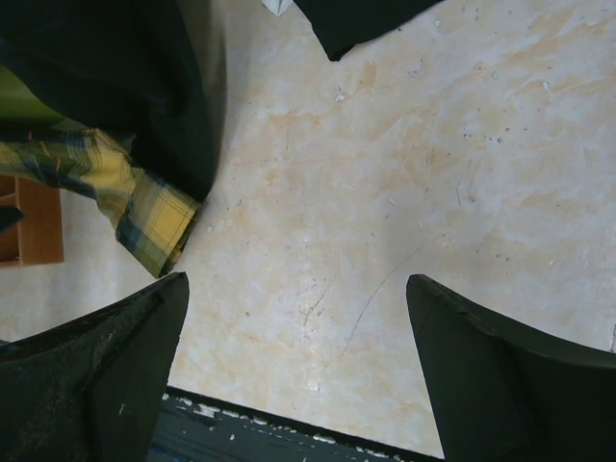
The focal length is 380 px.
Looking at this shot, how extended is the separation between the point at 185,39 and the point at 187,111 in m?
0.058

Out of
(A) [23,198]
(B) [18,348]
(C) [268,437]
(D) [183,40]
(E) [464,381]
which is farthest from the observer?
(A) [23,198]

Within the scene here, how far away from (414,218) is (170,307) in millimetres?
188

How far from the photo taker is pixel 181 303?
14.3 cm

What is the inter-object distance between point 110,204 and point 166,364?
0.301 meters

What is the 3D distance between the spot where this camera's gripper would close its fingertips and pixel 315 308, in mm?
164

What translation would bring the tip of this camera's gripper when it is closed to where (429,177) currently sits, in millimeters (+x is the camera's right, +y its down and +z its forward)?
(89, -60, 114)

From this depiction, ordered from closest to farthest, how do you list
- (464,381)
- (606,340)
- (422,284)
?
(464,381)
(422,284)
(606,340)

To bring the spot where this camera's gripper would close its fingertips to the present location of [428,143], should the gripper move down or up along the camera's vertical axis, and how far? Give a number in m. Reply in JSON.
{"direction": "up", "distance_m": 0.083}

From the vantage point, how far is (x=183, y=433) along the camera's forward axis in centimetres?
38.2

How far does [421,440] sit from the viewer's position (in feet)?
0.873

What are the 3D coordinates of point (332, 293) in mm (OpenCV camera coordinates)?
(20, 47, 300)

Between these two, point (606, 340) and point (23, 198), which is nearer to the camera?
point (606, 340)

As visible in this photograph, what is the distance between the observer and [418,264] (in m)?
0.267

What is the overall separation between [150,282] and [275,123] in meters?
0.223

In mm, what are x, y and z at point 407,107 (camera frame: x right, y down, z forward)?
(72, -91, 270)

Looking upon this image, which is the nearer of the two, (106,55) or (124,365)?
(124,365)

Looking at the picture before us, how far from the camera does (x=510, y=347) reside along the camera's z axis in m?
0.080

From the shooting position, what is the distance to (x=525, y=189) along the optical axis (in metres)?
0.234

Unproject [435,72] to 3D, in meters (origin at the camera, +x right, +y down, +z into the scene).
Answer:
(0.089, -0.112, 0.260)

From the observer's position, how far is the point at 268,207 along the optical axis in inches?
13.02

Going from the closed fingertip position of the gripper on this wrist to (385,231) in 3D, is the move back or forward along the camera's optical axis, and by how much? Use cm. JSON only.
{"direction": "forward", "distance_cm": 13.0}

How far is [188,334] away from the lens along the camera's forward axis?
381 millimetres

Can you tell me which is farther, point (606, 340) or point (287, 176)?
point (287, 176)

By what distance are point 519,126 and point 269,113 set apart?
19.5cm

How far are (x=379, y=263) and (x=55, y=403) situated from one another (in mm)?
234

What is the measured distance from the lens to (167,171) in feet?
1.214
